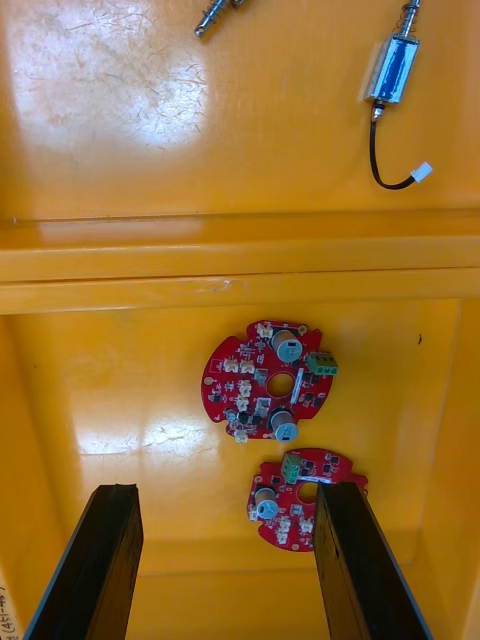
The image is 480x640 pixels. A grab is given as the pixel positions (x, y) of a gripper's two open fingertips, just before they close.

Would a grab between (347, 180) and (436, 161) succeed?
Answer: Yes

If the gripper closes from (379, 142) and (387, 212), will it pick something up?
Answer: No

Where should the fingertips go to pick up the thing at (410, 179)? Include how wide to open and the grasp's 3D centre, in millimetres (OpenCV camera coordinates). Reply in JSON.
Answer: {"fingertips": [[358, 169], [424, 156]], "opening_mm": 36, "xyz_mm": [87, -80, 211]}

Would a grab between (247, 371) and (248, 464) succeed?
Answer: No

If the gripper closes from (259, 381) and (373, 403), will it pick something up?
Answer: No

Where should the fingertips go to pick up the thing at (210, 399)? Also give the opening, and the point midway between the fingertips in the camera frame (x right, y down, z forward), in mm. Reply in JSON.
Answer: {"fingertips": [[189, 407], [304, 426]], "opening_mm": 84, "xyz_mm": [12, 76, 280]}

